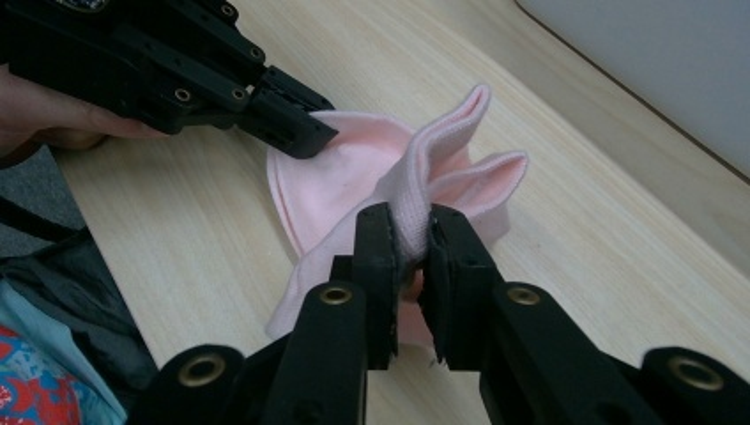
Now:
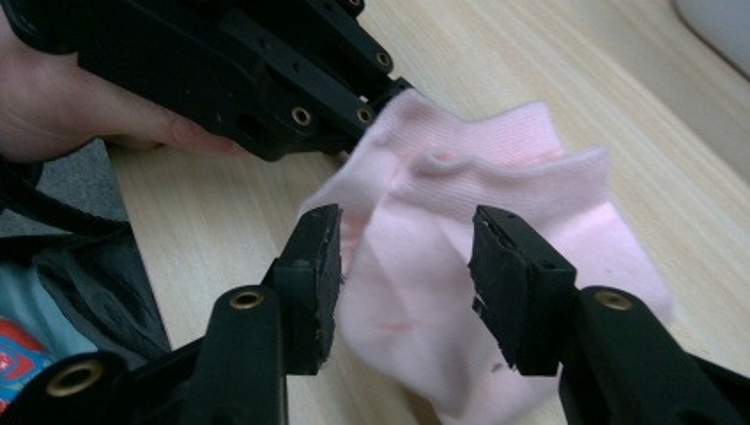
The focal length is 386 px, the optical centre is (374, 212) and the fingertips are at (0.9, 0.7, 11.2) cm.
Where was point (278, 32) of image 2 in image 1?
[160, 38]
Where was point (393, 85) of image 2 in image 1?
[265, 72]
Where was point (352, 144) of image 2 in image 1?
[242, 120]
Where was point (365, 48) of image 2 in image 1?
[238, 46]
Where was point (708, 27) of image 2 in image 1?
[534, 9]
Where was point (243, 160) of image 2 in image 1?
[169, 147]
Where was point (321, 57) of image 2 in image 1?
[210, 58]
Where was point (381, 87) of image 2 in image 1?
[258, 75]
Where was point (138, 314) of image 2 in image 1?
[102, 297]
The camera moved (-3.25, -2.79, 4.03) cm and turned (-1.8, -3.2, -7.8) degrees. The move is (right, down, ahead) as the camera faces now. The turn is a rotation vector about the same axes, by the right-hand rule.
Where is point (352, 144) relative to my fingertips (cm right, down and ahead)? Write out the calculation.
In image 1: (242, 120)
Lens distortion: small
With the camera's turn undone = (242, 120) rotated by (1.8, 3.2, 7.8) degrees = (279, 93)
Shift in x = 279 - 352 = -73 px
Pixels from centre = 279 - 374 = -95 px
Depth = (focal length * move right - pixels from centre * move ahead) / shift = (386 * (-3.25) - (-95) * 4.03) / (-73) = (-1254.5 - (-382.85)) / (-73) = -871.65 / (-73) = 11.9 cm
Right of the camera = (x - centre x) * depth / focal length = (352 - 374) * 11.9 / 386 = -0.7 cm
Down from the camera = (y - centre y) * depth / focal length = (144 - 212) * 11.9 / 386 = -2.1 cm
Offset = (right, down, depth) - fingertips = (-0.7, -2.1, 11.9) - (0.9, 0.7, 11.2) = (-1.6, -2.8, 0.7) cm
Is that point where the fingertips would close? no
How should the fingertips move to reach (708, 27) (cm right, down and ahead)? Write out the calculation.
In image 1: (534, 9)
Lens distortion: small
With the camera's turn undone = (534, 9) rotated by (1.8, 3.2, 7.8) degrees = (591, 14)
Shift in x = 591 - 708 = -117 px
Pixels from centre = 591 - 374 = 217 px
Depth = (focal length * move right - pixels from centre * move ahead) / shift = (386 * (-3.25) - 217 * 4.03) / (-117) = (-1254.5 - 874.51) / (-117) = -2129.01 / (-117) = 18.2 cm
Right of the camera = (x - centre x) * depth / focal length = (708 - 374) * 18.2 / 386 = 15.7 cm
Down from the camera = (y - centre y) * depth / focal length = (27 - 212) * 18.2 / 386 = -8.7 cm
Offset = (right, down, depth) - fingertips = (15.7, -8.7, 18.2) - (0.9, 0.7, 11.2) = (14.8, -9.4, 7.0) cm
Is that point where the fingertips would close? no
